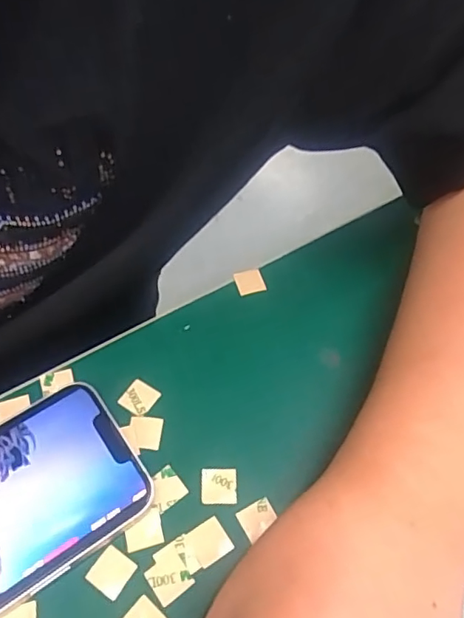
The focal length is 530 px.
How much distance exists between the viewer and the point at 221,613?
6.67 inches

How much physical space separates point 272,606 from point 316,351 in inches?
5.64

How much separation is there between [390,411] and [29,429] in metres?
0.155

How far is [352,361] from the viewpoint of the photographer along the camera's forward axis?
0.268m

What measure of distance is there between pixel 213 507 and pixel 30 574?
0.249ft

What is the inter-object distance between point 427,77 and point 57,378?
0.704 ft

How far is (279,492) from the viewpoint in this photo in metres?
0.232

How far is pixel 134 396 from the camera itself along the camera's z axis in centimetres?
25.6

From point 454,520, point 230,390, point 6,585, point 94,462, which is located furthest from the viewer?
point 230,390

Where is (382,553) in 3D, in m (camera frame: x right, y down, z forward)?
(0.046, 0.075, 0.161)

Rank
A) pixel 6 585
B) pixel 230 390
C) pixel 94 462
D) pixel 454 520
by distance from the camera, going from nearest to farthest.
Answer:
1. pixel 454 520
2. pixel 6 585
3. pixel 94 462
4. pixel 230 390

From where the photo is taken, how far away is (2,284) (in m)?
0.235

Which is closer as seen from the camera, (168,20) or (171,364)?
(168,20)

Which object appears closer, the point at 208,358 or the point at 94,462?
the point at 94,462

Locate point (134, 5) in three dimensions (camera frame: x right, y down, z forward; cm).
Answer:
(-3.1, -9.7, 17.1)

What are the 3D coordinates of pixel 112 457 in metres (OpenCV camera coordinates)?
(-0.052, 0.064, 0.229)

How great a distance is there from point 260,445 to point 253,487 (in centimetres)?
2.0

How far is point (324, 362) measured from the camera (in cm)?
27.0

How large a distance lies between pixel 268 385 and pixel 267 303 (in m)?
0.050

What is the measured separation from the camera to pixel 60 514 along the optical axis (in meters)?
0.215

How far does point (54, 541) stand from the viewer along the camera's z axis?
21.0cm

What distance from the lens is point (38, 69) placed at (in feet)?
0.564

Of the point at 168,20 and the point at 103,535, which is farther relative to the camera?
the point at 103,535
